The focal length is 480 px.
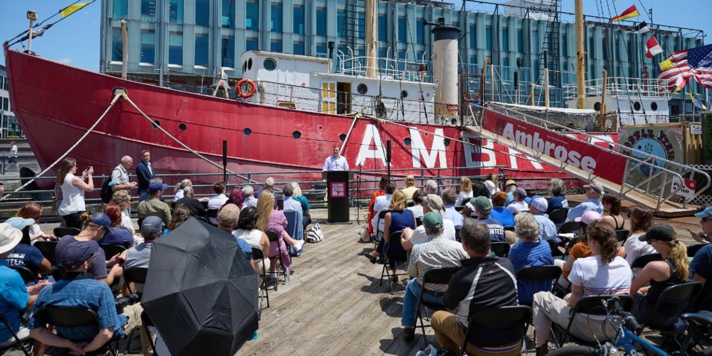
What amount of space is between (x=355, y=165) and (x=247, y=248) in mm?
10494

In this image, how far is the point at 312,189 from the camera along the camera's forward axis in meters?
13.7

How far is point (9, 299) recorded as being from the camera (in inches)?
124

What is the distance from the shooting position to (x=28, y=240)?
4.70 metres

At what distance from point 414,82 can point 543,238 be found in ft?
42.0

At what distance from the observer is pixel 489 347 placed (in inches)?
123

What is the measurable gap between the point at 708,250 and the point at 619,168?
10.6 meters

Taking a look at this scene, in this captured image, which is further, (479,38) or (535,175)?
(479,38)

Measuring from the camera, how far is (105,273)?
4.08m

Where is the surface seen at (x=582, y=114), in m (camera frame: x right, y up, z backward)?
(10.20, 2.87, -21.41)

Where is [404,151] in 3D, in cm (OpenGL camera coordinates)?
(163, 89, -1588)

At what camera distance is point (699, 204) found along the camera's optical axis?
1324 centimetres

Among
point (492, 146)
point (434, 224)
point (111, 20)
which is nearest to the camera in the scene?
point (434, 224)

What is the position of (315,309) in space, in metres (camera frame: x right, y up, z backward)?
(-0.45, -1.45, -5.25)

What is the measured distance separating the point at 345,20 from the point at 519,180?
22539 millimetres

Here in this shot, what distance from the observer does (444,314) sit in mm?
3527

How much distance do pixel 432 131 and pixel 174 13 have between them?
87.3 feet

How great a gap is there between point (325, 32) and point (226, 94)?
26.8 m

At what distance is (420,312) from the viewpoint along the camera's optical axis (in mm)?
4008

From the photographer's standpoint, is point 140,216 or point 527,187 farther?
point 527,187

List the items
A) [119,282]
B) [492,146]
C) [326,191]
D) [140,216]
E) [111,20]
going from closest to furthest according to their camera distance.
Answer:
[119,282]
[140,216]
[326,191]
[492,146]
[111,20]

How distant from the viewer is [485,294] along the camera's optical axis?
10.0ft

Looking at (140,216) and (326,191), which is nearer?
(140,216)
